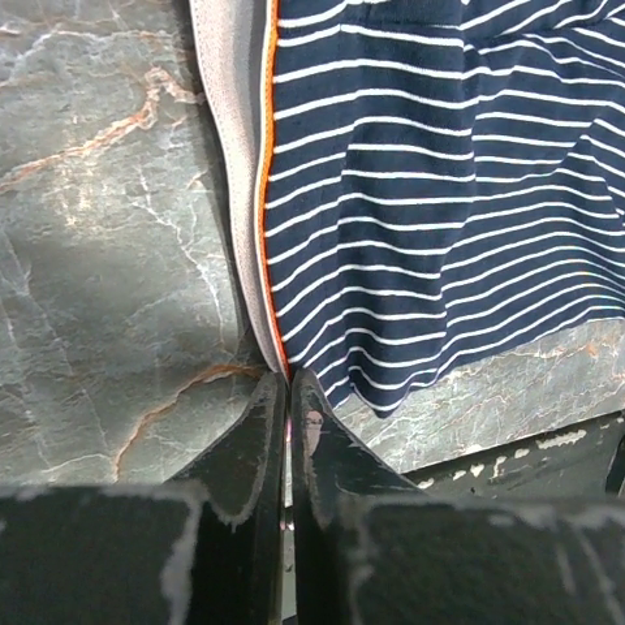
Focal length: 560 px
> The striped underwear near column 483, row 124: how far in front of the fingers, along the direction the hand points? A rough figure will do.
~7 centimeters
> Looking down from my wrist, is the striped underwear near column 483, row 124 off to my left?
no
